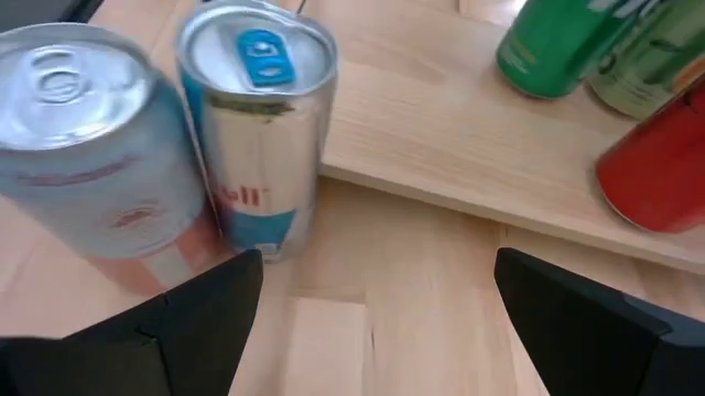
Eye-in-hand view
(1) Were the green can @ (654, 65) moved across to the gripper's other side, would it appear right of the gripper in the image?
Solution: no
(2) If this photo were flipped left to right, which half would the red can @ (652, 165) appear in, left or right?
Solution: left
